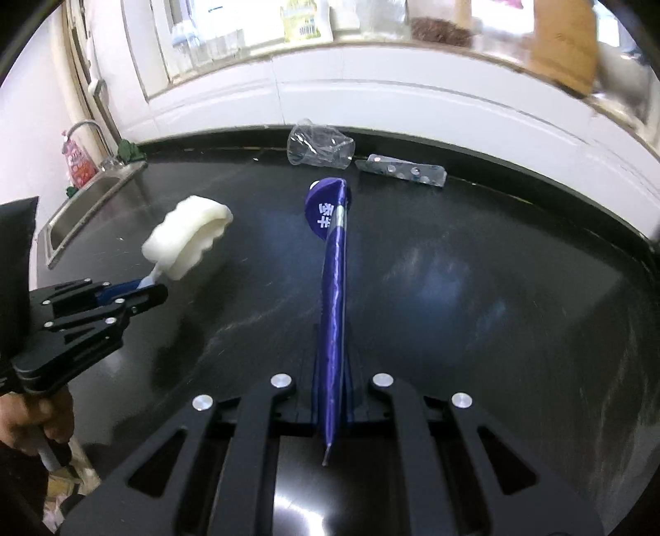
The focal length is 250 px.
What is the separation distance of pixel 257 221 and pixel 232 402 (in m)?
0.228

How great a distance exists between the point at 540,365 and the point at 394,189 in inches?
9.55

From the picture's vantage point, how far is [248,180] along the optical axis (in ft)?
1.091

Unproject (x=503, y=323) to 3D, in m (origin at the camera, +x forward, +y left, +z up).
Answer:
(0.167, -0.138, -0.042)

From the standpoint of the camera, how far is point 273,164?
354 millimetres

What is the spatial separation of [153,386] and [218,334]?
81 mm

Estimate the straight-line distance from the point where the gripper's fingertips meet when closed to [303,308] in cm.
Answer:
7.3

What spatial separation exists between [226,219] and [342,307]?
16.1 centimetres

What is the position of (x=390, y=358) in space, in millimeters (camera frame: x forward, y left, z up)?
(165, -41, -60)

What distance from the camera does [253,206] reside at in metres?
0.290

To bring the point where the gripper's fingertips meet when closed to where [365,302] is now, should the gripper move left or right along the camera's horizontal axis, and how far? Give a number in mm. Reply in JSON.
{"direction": "right", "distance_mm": 25}

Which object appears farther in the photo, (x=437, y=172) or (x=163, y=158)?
(x=163, y=158)

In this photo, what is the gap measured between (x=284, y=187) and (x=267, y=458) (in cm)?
30.3

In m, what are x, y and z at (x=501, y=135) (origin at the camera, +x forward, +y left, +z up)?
(0.228, -0.210, 0.168)

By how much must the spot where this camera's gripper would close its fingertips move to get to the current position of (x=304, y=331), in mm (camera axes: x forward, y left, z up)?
(56, 22, -8)

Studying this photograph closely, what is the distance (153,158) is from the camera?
525 millimetres

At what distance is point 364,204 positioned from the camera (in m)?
0.270

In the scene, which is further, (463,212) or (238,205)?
(238,205)

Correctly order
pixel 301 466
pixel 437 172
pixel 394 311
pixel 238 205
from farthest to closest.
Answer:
pixel 238 205
pixel 437 172
pixel 394 311
pixel 301 466

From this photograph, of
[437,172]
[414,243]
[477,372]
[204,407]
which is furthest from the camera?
[437,172]

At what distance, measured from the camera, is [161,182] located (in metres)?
0.396

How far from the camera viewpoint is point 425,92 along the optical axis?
240 mm

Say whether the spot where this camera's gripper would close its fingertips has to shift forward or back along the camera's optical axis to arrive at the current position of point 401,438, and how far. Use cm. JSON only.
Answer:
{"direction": "back", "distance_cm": 7.6}

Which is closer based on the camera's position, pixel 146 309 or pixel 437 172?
pixel 146 309

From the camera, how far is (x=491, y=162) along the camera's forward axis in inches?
9.83

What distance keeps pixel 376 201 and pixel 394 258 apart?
0.084 m

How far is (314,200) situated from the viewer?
137 mm
